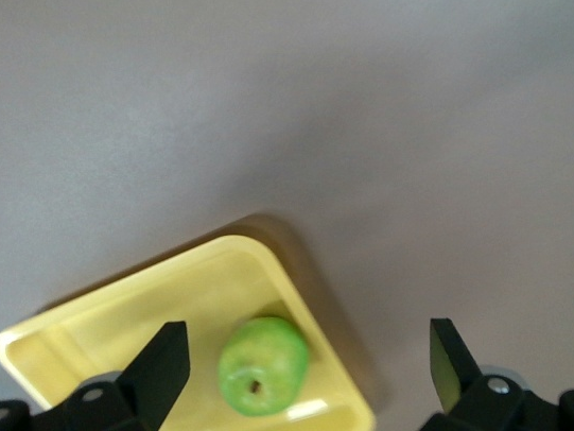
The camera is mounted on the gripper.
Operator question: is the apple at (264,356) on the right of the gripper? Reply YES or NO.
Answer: NO
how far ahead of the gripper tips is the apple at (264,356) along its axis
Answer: About 6.8 in.
